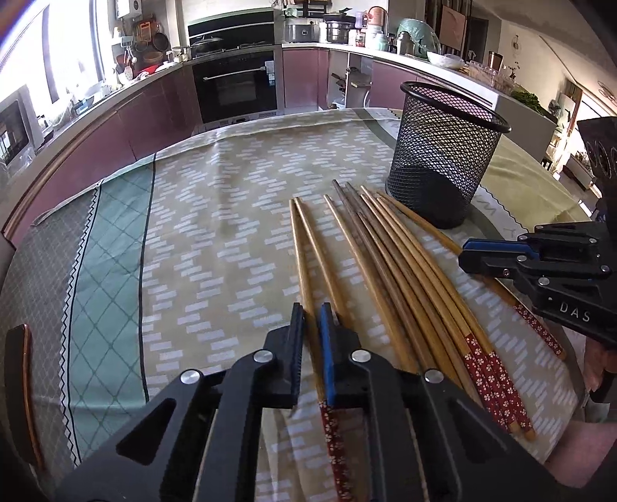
The camera's distance to the tabletop at (216, 232) comes out to 6.6 inches.
Measured from the camera, the farther of the point at (134, 380) and the point at (236, 386) is the point at (134, 380).
The point at (328, 224) lies at a distance from the tabletop at (216, 232) of about 3.3 inches.
